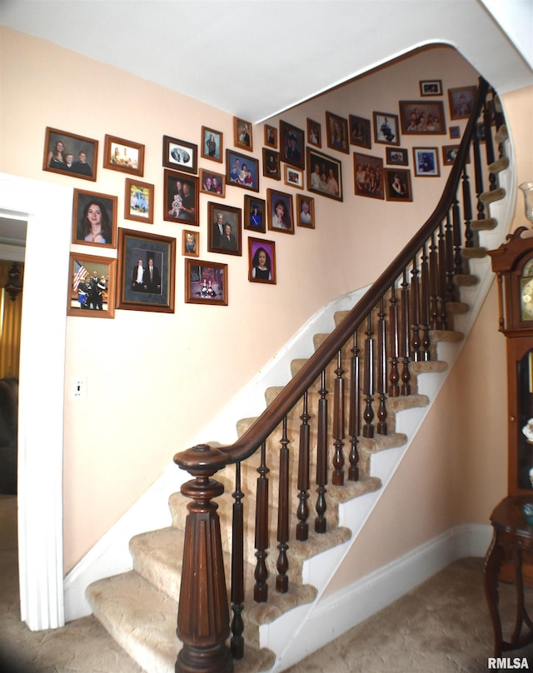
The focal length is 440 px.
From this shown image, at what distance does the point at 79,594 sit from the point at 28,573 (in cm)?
27

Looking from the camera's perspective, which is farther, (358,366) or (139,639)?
(358,366)

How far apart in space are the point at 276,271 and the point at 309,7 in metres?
1.49

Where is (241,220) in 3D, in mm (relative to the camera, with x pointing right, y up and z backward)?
(-163, 745, -2828)

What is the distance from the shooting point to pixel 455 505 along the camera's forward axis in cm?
274

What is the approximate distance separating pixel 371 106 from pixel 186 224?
2.23m

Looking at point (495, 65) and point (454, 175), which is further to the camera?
point (454, 175)

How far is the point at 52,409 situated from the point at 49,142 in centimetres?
128

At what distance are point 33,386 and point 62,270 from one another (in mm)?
553

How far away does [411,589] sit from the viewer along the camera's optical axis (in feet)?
7.73

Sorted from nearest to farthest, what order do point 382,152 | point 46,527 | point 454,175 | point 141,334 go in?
1. point 46,527
2. point 141,334
3. point 454,175
4. point 382,152

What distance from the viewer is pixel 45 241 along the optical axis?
2.07m

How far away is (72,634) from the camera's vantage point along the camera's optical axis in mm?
1913

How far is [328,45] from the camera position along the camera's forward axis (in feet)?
7.02

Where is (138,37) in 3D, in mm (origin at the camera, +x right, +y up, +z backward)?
(-619, 1446, -2135)

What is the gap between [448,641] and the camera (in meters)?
1.89

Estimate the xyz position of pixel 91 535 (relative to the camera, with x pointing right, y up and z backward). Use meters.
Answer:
(-0.87, -0.98, -2.18)

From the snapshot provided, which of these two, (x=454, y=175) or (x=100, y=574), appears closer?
(x=100, y=574)

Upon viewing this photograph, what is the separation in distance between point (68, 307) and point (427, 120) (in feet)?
11.2

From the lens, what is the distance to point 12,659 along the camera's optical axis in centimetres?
175

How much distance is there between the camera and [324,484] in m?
1.93

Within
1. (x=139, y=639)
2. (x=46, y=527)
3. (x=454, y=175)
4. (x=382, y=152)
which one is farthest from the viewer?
(x=382, y=152)

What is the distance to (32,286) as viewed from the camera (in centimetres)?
203
